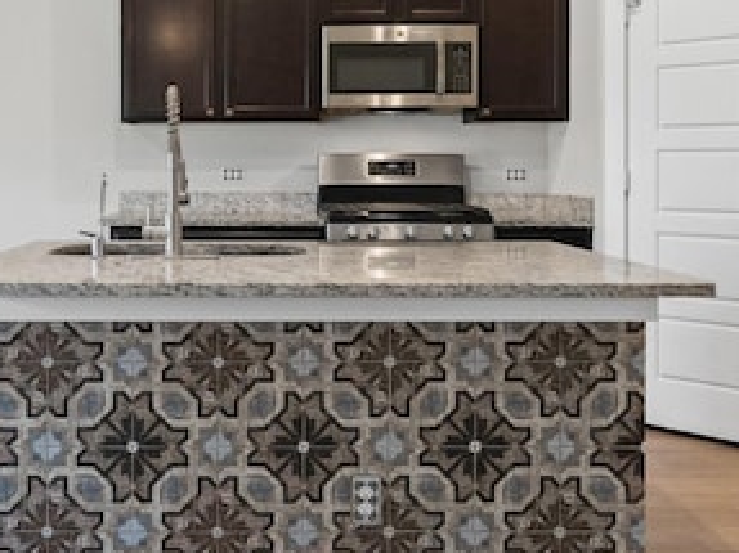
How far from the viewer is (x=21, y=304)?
208 centimetres

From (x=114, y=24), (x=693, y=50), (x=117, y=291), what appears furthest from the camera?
(x=114, y=24)

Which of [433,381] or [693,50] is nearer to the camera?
[433,381]

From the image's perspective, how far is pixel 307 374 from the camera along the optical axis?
2.22 metres

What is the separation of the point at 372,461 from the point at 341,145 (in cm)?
295

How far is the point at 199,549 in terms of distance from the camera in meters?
2.25

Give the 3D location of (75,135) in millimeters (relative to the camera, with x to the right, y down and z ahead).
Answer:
(-1578, -755, 4823)

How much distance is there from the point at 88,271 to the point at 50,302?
0.40ft

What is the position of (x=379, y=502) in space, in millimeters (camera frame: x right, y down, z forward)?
(14, 523, 2278)

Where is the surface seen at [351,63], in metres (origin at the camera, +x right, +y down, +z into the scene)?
(-0.09, -1.06, 4.57)

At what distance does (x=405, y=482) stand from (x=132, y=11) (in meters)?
3.07

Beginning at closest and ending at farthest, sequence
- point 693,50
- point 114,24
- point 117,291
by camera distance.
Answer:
1. point 117,291
2. point 693,50
3. point 114,24

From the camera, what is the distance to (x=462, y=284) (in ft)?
6.94

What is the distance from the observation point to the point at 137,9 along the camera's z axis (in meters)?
4.44

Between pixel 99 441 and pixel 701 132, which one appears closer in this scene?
pixel 99 441

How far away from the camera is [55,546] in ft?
7.23

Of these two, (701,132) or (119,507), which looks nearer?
(119,507)

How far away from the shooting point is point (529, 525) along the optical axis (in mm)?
2317

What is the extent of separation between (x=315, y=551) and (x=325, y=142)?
3.02m

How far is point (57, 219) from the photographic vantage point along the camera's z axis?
4.87 m

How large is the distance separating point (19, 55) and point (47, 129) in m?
0.43

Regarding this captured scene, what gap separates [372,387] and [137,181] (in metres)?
3.00

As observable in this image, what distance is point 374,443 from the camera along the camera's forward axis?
2261mm
